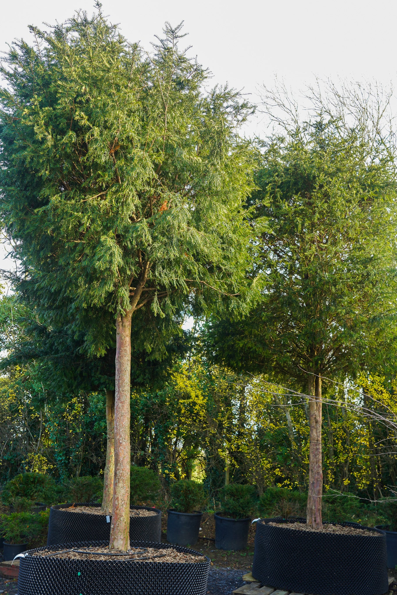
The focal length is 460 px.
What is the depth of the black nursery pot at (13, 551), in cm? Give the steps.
Opposite edges: (3, 548), (26, 548)
Real size ≈ 29.8 cm
Size in pixels = 26 - 3 = 23 px
Depth = focal length × real size / size in pixels = 460 × 29.8 / 23 = 596.0 cm
